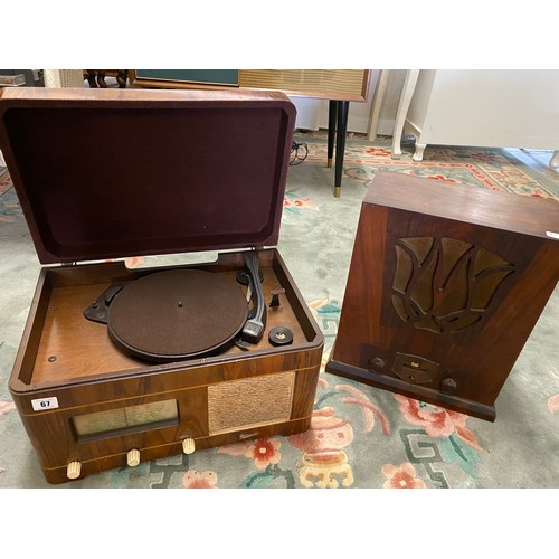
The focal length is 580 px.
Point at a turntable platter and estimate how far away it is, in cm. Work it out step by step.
Location: (177, 314)
Endpoints: (107, 323), (247, 305)
Size in pixels = sqrt((247 - 107)^2 + (323 - 305)^2) = 141 px
Actual size ≈ 23.1 cm
Depth = focal length * actual size / size in pixels = 580 * 23.1 / 141 = 95.0 cm
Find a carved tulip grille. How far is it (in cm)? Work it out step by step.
Location: (445, 282)
Endpoints: (392, 286), (513, 269)
Size in pixels = sqrt((513 - 392)^2 + (286 - 269)^2) = 122 px
Actual size ≈ 21.1 cm
Depth = focal length * actual size / size in pixels = 580 * 21.1 / 122 = 100.3 cm
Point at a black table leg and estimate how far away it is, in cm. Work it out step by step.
Location: (340, 144)
Endpoints: (337, 197), (343, 101)
Size in pixels = sqrt((343 - 337)^2 + (197 - 101)^2) = 96 px
Actual size ≈ 31.0 cm
Depth = focal length * actual size / size in pixels = 580 * 31.0 / 96 = 187.3 cm
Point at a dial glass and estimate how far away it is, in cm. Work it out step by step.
Location: (126, 419)
Endpoints: (74, 428), (178, 410)
Size in pixels = sqrt((178 - 74)^2 + (428 - 410)^2) = 106 px
Actual size ≈ 16.5 cm
Depth = focal length * actual size / size in pixels = 580 * 16.5 / 106 = 90.3 cm
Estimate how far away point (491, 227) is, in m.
0.923
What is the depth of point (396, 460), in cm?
102.0
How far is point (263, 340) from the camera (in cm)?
95.4
